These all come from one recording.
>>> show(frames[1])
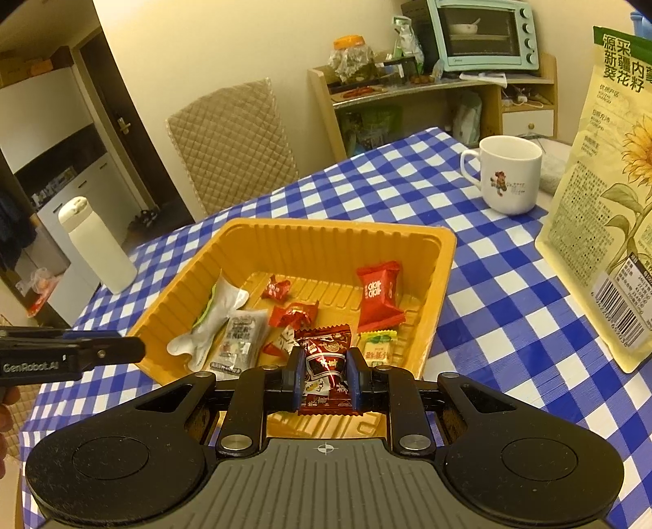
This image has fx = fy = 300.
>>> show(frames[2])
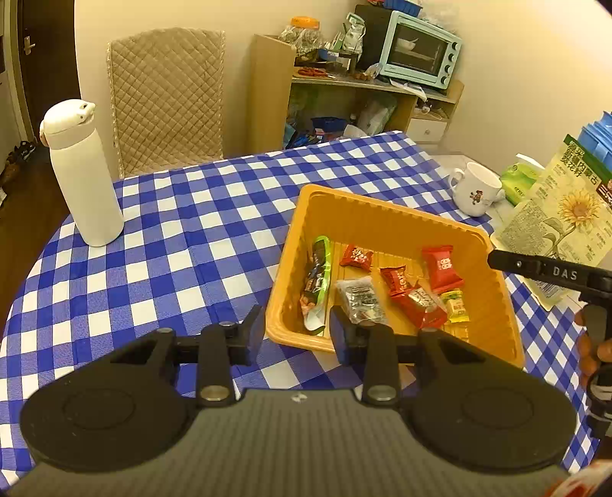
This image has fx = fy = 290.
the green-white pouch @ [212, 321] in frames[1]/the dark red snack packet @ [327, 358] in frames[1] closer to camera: dark red snack packet
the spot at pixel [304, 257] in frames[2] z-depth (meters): 0.311
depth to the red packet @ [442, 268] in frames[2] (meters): 0.345
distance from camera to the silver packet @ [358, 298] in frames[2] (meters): 0.298
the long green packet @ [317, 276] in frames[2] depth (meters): 0.301
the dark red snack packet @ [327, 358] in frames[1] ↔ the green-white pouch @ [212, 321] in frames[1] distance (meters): 0.213
